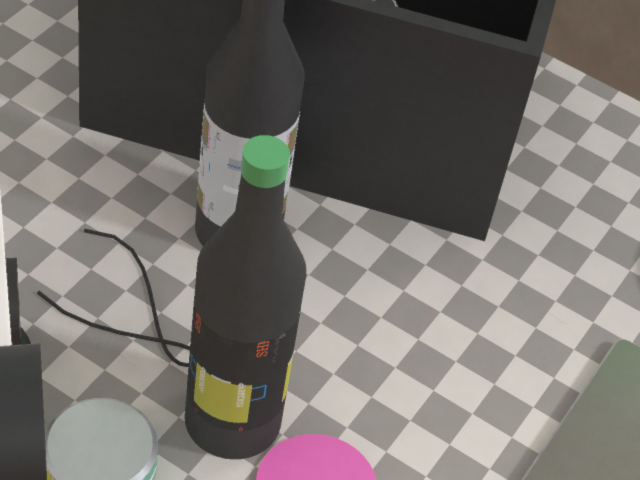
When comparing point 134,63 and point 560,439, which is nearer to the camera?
point 560,439

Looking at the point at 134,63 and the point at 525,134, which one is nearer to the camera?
the point at 134,63

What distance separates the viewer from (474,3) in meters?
1.457

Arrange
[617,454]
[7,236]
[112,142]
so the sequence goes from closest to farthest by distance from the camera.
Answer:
[617,454], [7,236], [112,142]

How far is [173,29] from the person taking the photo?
1.248 m

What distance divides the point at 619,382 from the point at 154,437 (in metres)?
0.385

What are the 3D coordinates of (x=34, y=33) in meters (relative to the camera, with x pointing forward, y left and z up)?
(1.439, 0.273, 0.197)

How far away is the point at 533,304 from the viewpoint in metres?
1.290

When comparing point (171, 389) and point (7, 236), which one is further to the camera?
point (7, 236)

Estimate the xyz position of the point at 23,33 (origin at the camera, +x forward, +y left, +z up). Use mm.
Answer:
(1437, 283, 197)

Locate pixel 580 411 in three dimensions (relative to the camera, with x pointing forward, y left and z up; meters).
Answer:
(1.208, -0.209, -0.137)

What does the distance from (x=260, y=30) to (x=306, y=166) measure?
0.229 metres

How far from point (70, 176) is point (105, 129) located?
0.061 metres

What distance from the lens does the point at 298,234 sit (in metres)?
1.312

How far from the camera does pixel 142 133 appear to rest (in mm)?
1350

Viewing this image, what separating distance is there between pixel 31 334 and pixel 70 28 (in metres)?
0.367

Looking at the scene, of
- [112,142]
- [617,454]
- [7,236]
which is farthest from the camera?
[112,142]

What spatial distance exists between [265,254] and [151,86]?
1.162 ft

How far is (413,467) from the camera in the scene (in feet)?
3.837

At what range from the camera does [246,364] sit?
41.79 inches

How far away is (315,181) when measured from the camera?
1334 mm

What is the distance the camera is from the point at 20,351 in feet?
2.067

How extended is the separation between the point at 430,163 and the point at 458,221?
70 mm
